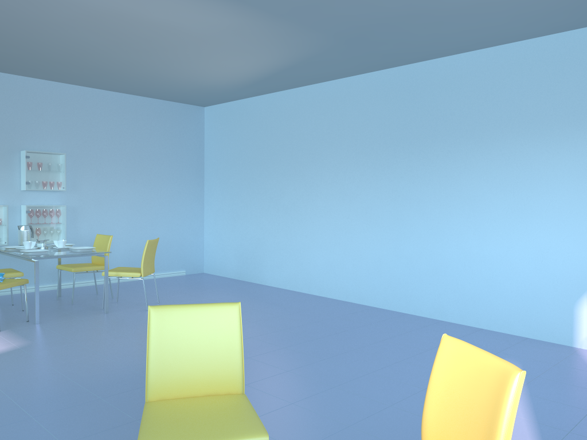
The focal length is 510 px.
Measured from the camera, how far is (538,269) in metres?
4.08

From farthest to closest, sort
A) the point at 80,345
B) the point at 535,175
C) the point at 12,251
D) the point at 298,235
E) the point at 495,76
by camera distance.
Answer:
the point at 298,235
the point at 12,251
the point at 495,76
the point at 535,175
the point at 80,345

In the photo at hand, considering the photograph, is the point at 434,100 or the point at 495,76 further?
the point at 434,100

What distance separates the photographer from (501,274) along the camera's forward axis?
4.29m

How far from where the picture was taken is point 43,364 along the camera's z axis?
335 centimetres

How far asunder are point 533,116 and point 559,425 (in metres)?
2.66

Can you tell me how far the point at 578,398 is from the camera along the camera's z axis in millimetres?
2855

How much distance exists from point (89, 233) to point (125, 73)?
6.86 feet

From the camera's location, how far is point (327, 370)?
129 inches

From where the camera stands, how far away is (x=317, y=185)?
5894mm

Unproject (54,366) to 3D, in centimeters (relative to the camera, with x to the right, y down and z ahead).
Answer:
(-156, 96, 332)

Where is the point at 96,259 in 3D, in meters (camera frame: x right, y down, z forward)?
(-2.21, 0.44, 5.72)

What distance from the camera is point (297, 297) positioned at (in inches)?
229

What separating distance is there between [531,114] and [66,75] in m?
4.87

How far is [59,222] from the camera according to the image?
6.02 metres

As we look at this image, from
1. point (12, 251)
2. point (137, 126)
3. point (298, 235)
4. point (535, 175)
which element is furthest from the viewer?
point (137, 126)

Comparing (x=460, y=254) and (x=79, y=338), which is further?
(x=460, y=254)

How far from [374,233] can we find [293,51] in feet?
6.53

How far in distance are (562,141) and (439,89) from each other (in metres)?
1.28

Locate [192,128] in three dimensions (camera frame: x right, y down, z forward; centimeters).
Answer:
(-148, -135, 750)

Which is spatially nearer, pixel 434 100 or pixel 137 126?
pixel 434 100

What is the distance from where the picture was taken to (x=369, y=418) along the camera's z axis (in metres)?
2.56

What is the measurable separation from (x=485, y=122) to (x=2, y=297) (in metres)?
5.36
